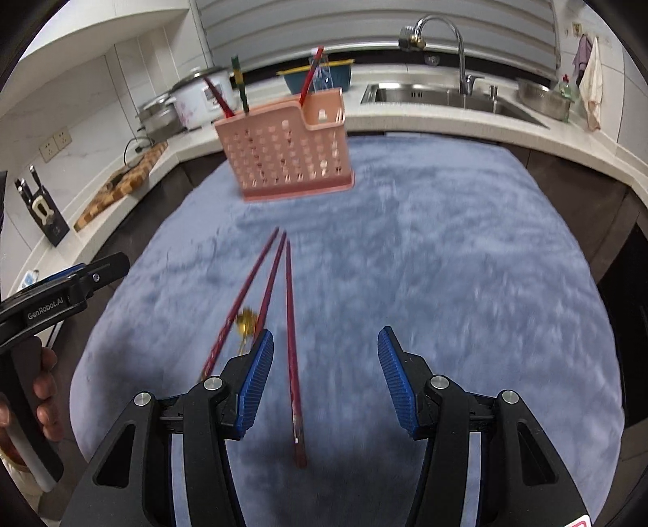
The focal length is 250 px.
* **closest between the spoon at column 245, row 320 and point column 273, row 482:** point column 273, row 482
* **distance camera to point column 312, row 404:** 17.3 cm
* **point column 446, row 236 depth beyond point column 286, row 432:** 8.9 cm
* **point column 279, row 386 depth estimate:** 18.6 cm
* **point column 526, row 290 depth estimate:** 18.7 cm
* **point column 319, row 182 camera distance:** 35.0 cm
